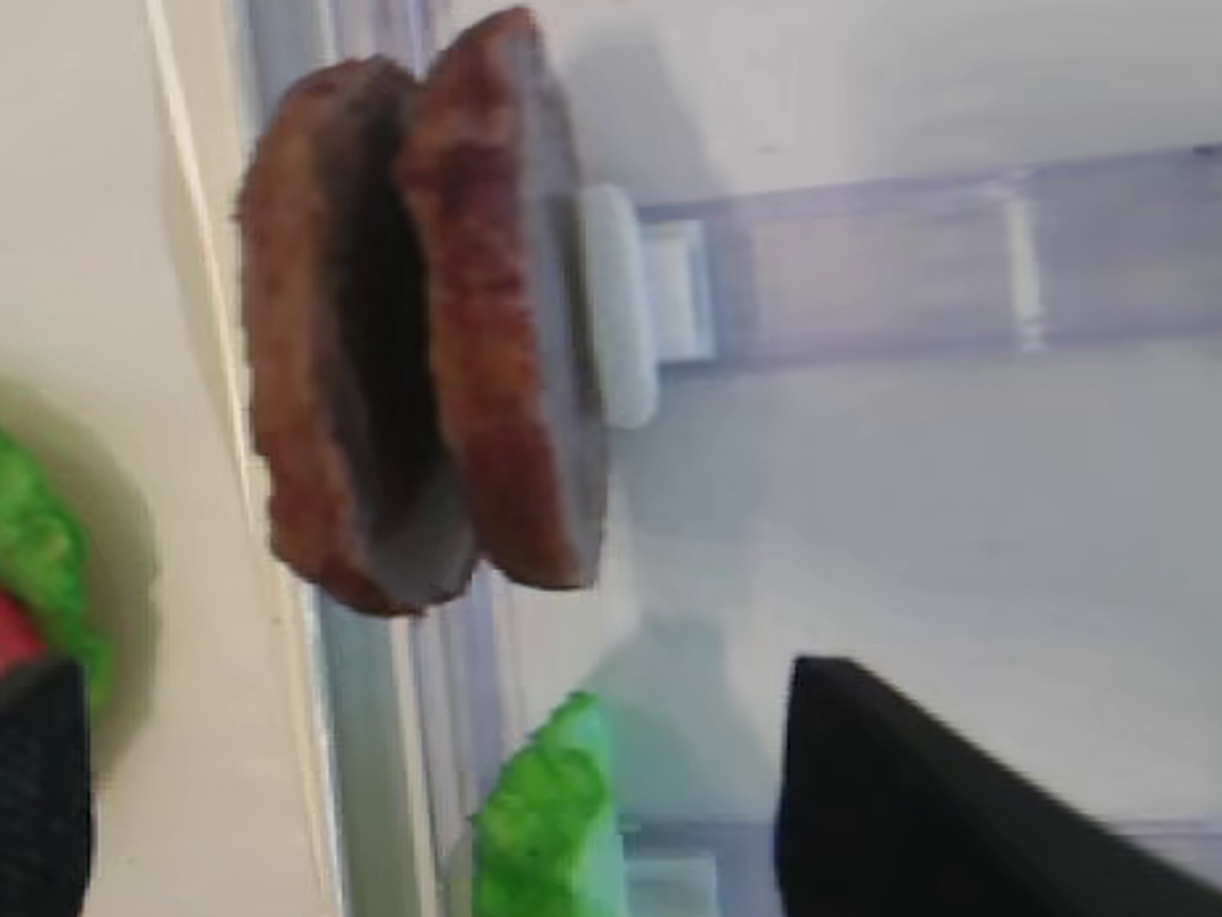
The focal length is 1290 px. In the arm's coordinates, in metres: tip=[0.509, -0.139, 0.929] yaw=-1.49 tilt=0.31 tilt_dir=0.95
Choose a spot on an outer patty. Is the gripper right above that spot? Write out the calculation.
Outer patty: at (367, 515)
Where the gripper would land: (535, 578)
Error right in the image: about -0.023 m
Error up in the image: about 0.009 m
Image right, in the arm's axes = (cos(yaw), sin(yaw)) = (cos(-1.49), sin(-1.49)) = (0.081, -0.997)
Image up, in the arm's axes = (-sin(yaw), cos(yaw)) = (0.997, 0.081)
Move = error right * image right + error up * image up = -0.023 * (0.081, -0.997) + 0.009 * (0.997, 0.081) = (0.007, 0.024) m
Goal = tip + move = (0.509, -0.139) + (0.007, 0.024) = (0.516, -0.115) m
Distance to move = sqrt(0.007^2 + 0.024^2) = 0.025 m
Lined up (within 0.02 m)? 0.025 >= 0.02, so no
